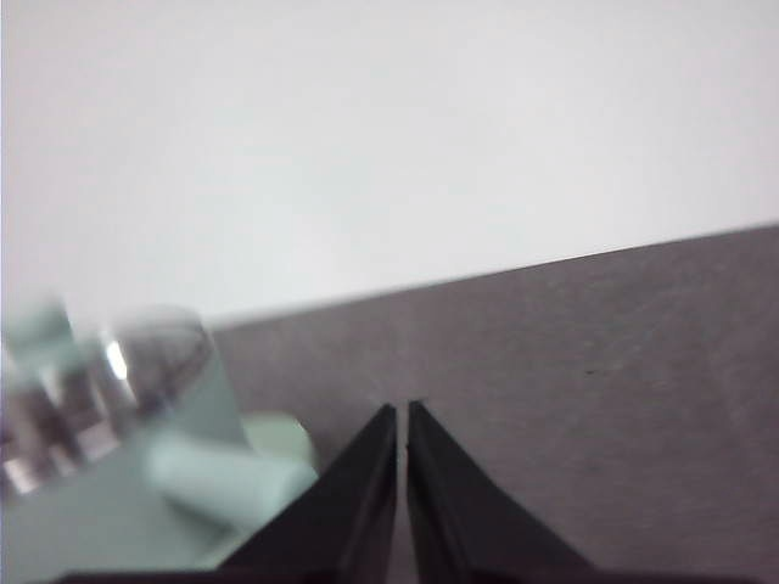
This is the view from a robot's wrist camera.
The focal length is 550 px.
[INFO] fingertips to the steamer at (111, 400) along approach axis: 6 inches
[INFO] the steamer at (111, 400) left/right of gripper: left
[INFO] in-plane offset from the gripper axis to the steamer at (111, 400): 6 inches left, then 4 inches down
